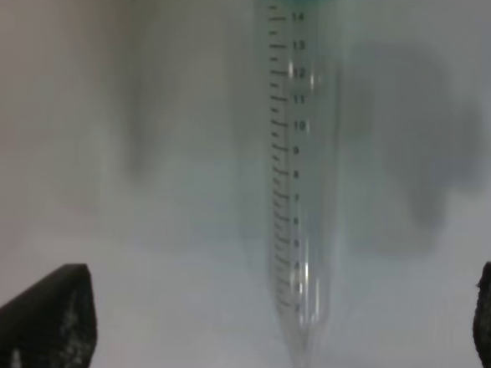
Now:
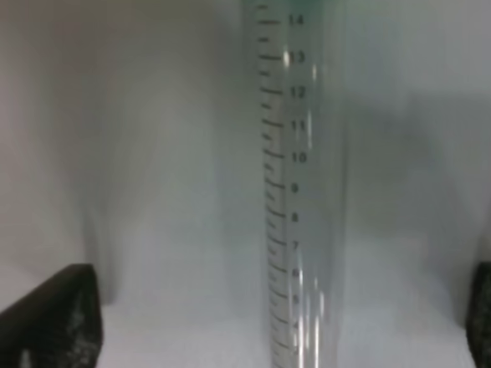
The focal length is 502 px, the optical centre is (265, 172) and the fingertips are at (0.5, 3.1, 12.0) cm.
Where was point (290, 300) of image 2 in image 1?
[291, 244]
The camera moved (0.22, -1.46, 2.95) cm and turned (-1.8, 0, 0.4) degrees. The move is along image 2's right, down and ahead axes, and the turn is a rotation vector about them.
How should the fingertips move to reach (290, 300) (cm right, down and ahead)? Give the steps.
Same point in image 1: (291, 244)
Lens distortion: small
Without the rotation = (291, 244) rotated by (1.8, 0, -0.4) degrees = (291, 228)
Parallax in y = 228 − 300 = -72 px
Pixels from centre = 228 − 172 = 56 px
Depth = (focal length × move down − pixels from centre × move ahead) / parallax = (502 × (-1.46) − 56 × 2.95) / (-72) = (-732.92 − 165.2) / (-72) = -898.12 / (-72) = 12.5 cm
Right of the camera = (x − centre x) × depth / focal length = (290 − 265) × 12.5 / 502 = 0.6 cm
Down from the camera = (y − centre y) × depth / focal length = (300 − 172) × 12.5 / 502 = 3.2 cm
Offset = (right, down, depth) − fingertips = (0.6, 3.2, 12.5) − (0.5, 3.1, 12.0) = (0.1, 0.1, 0.5) cm
Between the fingers? yes
